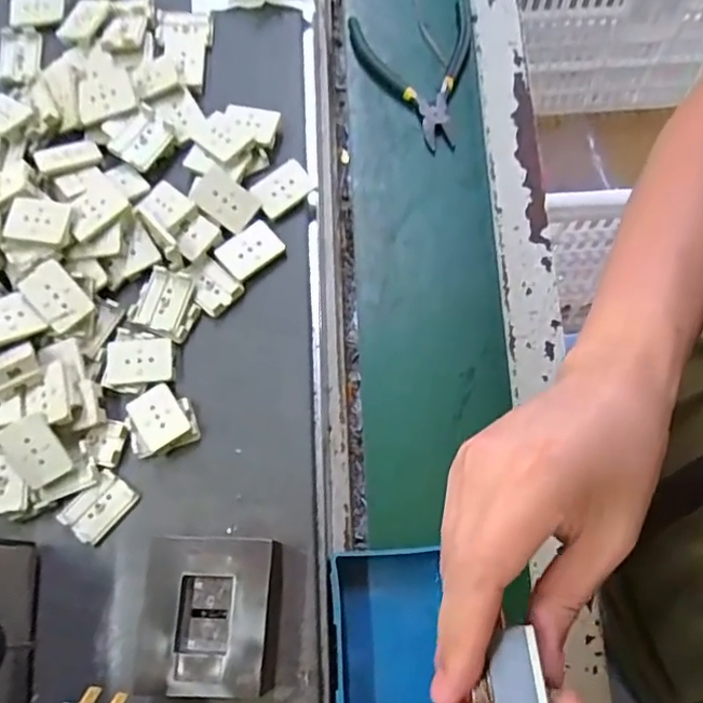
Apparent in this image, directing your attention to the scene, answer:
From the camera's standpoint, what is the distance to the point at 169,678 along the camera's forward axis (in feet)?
1.003

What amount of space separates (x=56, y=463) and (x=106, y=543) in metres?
0.053

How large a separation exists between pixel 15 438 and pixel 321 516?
175 mm

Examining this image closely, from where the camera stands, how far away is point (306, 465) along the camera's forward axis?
37.3 cm

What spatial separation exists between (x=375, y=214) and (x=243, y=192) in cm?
9.5

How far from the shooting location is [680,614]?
1.159 feet

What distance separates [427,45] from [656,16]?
51.4cm

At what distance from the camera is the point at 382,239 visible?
456 millimetres

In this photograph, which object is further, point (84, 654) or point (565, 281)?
point (565, 281)

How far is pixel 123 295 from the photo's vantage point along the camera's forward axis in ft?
1.345

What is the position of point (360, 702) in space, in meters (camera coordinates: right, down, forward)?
(0.005, 0.208, 0.337)

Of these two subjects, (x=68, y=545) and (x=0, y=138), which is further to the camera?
(x=0, y=138)

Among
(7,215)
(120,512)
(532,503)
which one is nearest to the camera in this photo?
(532,503)

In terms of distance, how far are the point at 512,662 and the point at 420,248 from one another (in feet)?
1.023

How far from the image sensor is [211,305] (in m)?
0.403

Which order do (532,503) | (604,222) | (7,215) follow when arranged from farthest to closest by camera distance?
(604,222)
(7,215)
(532,503)

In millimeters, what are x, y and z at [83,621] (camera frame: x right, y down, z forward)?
(-150, 156, 347)

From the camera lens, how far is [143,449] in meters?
0.368

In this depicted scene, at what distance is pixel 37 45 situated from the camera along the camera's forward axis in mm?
476

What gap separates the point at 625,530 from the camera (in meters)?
0.209

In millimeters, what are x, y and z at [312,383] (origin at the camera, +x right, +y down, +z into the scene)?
(-23, 25, 396)

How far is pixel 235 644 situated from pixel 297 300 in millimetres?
212

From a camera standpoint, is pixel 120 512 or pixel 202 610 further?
pixel 120 512
